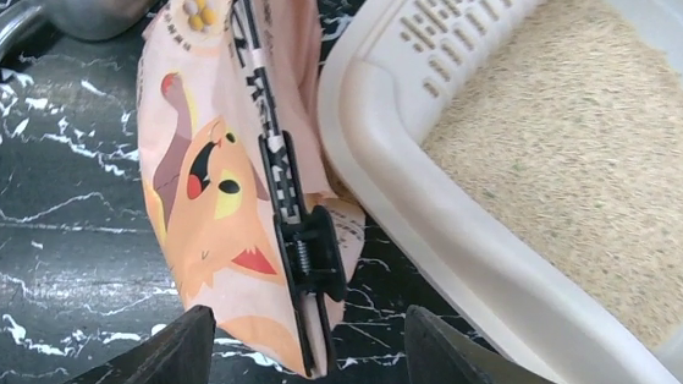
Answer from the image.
**Question:** Splitting the photo down the middle, which half would be safe to throw away if the grey scoop at (93, 0) is needed, right or left?
**Answer:** right

**Question:** To make more packing room between the gripper and the grey scoop at (93, 0), which direction should the grey scoop at (93, 0) be pushed, as seen from the camera, right or left?
**Answer:** left

